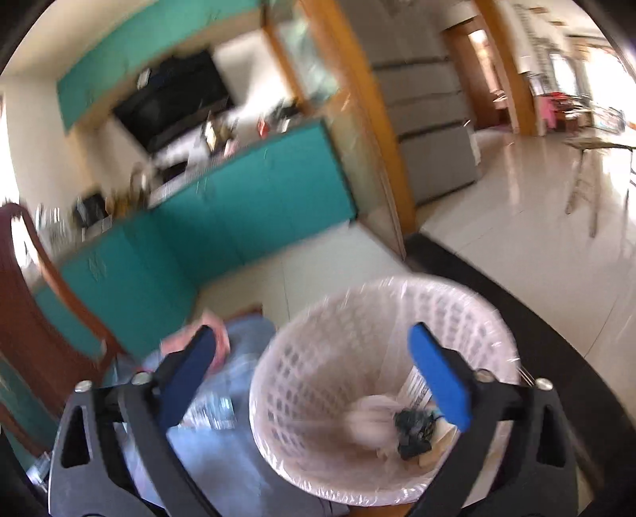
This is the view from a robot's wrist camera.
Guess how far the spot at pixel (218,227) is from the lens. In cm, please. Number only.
151.5
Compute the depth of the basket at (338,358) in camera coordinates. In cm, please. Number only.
35.1
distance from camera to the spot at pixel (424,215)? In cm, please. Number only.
144.9
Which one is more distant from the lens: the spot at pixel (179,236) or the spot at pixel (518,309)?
spot at pixel (179,236)
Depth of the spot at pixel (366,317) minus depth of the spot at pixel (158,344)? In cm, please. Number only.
-65.7
